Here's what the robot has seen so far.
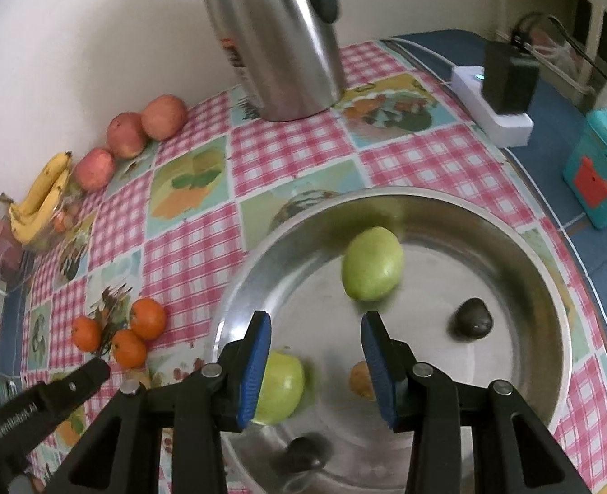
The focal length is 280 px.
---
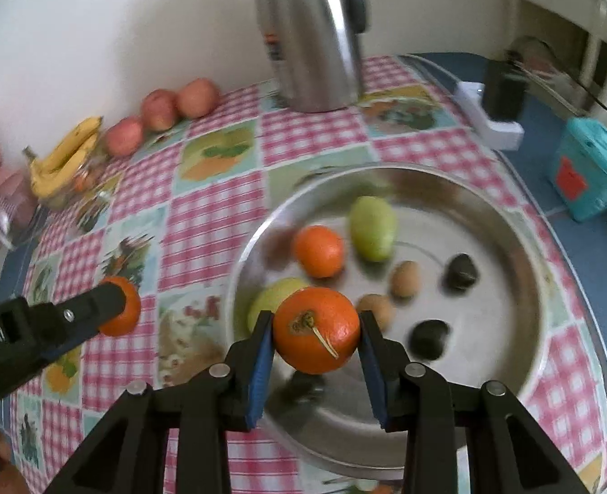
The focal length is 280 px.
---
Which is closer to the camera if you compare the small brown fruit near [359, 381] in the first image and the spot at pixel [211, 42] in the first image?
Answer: the small brown fruit near [359, 381] in the first image
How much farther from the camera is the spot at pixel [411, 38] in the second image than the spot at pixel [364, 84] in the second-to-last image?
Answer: 3.1in
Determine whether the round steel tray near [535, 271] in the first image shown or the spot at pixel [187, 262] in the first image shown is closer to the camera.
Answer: the round steel tray near [535, 271] in the first image shown
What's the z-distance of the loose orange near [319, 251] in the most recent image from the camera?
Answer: 7.7in
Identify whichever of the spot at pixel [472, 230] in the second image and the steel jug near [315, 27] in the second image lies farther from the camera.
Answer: the steel jug near [315, 27] in the second image
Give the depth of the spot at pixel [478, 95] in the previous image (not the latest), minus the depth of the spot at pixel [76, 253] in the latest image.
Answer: -4.3in
